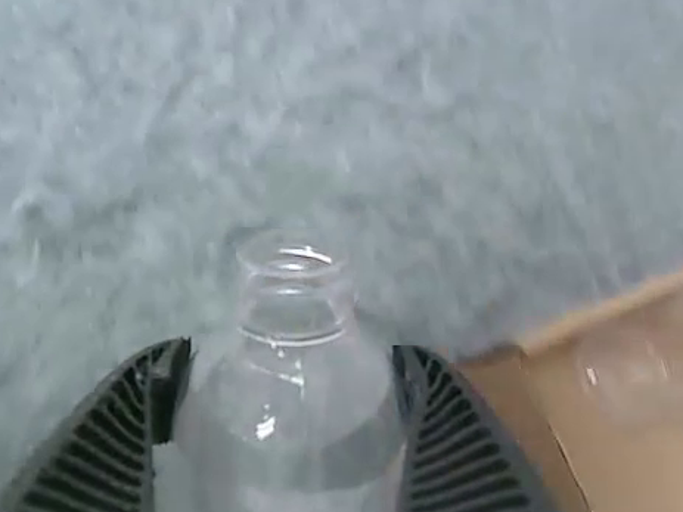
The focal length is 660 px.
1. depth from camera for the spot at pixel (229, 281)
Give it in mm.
238 mm
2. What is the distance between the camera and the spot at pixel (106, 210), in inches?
9.4 in
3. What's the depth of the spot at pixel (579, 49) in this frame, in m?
0.300 m
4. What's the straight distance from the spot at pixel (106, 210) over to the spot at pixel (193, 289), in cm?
4.3 cm
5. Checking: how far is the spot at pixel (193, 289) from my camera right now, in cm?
23.5 cm
